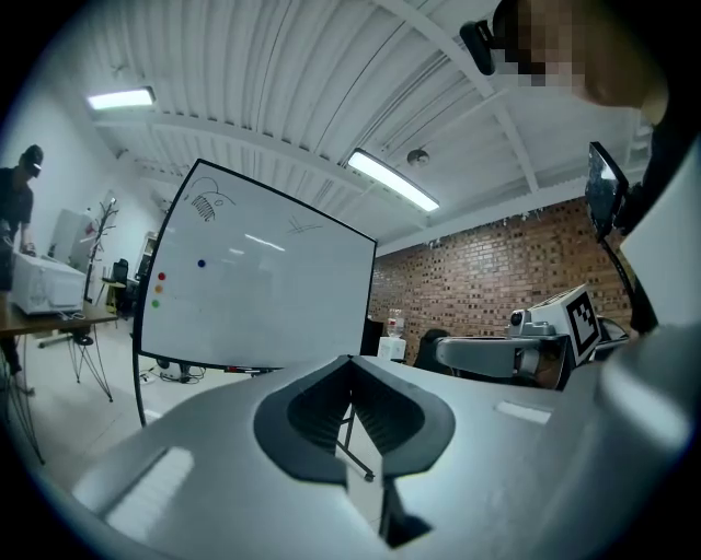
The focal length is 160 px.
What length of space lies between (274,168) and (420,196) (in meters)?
2.046

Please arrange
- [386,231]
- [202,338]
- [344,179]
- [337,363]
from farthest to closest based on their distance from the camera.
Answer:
[386,231] > [344,179] > [202,338] > [337,363]

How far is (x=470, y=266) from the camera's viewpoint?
6.204ft

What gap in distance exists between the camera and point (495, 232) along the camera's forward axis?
65.47 inches

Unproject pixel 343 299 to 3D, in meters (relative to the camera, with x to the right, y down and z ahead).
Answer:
(-0.046, 0.135, 1.003)

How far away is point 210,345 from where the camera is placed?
0.548 metres

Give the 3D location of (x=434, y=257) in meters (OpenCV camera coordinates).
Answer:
(1.308, -0.308, 2.426)

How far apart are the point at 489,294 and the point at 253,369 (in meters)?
2.306

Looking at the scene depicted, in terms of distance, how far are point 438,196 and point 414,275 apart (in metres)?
1.309

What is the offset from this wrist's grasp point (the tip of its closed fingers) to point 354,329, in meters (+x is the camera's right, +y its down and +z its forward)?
(0.014, 0.289, 0.933)

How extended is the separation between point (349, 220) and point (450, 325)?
252.5 cm

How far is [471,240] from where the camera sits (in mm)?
1939

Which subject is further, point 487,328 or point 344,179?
point 344,179

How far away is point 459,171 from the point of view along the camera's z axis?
1591 mm

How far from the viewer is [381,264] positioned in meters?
3.533

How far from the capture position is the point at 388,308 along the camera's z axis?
3.024 meters

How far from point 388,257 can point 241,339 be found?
3.120 m

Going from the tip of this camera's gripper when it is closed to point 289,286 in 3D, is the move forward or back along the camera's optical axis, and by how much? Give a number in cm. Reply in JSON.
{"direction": "forward", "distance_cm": 68.7}

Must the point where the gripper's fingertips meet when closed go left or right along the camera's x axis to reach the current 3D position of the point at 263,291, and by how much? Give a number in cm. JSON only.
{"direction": "left", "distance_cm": 41.4}

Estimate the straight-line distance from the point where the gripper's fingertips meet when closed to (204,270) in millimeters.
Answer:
767

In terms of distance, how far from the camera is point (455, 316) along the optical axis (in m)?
1.917

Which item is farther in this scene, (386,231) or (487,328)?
(386,231)

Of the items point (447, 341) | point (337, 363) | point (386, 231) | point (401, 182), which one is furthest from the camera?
point (386, 231)

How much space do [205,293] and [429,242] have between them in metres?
2.845

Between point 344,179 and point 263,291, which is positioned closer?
point 263,291

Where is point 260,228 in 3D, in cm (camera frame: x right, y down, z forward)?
(-43.3, -23.5, 71.5)

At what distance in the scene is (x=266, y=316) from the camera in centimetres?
71.5
